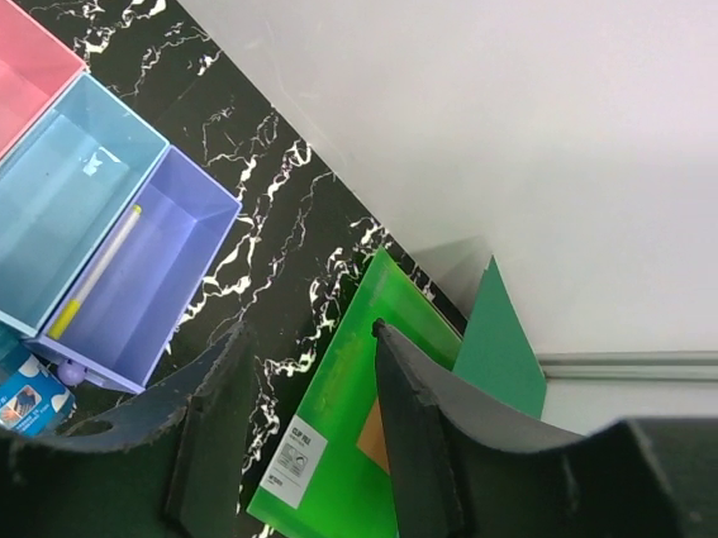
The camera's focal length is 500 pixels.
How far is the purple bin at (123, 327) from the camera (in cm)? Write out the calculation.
True size ≈ 17.0 cm
Opposite edges: (84, 368), (217, 184)
Apparent size = √((217 − 84)² + (368 − 184)²) = 227 px
Depth = focal length × true size / apparent size = 500 × 17.0 / 227 = 37.4 cm
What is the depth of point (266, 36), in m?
0.468
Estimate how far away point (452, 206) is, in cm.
54.5
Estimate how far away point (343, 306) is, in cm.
55.9
